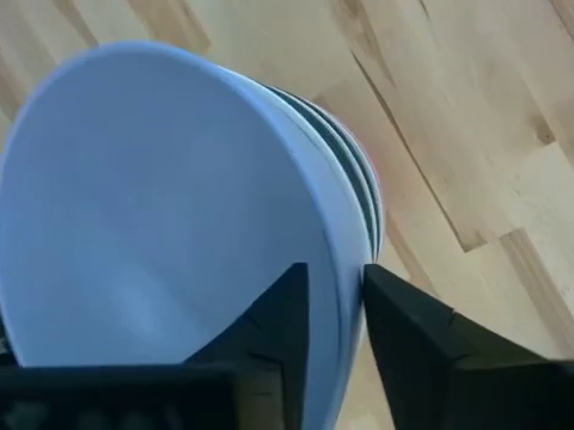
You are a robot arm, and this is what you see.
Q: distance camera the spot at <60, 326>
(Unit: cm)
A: 15.4
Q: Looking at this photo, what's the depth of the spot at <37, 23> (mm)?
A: 349
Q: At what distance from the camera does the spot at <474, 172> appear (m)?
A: 0.268
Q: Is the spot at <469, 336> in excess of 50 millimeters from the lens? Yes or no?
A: Yes.
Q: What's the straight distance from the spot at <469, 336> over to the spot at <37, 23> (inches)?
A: 16.7
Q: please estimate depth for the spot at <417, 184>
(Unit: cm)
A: 28.1
